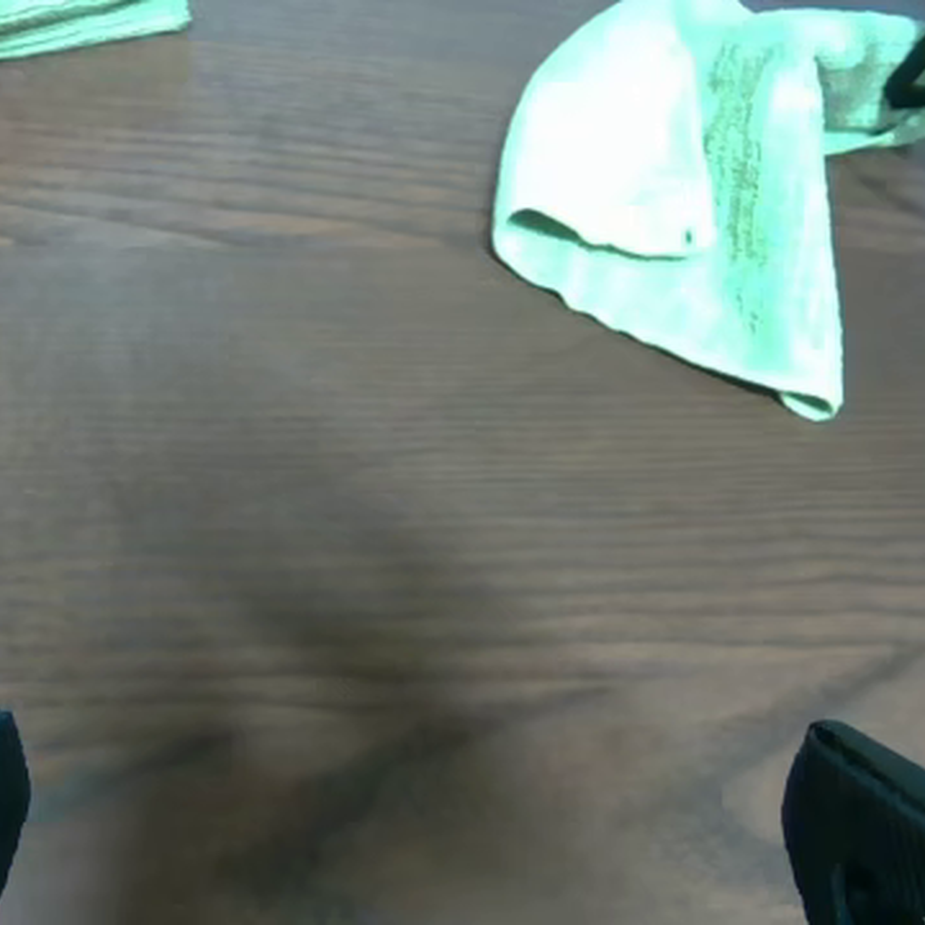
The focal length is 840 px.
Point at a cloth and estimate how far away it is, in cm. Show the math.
Location: (692, 104)
Endpoints: (518, 110), (826, 208)
Apparent size = sqrt((826 - 518)**2 + (208 - 110)**2) = 323 px
Real size ~ 12.5 cm
Distance = focal length * real size / apparent size = 840 * 12.5 / 323 = 32.5 cm
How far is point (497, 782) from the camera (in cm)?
21.7
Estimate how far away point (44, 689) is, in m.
0.212
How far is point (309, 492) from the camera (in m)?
0.257
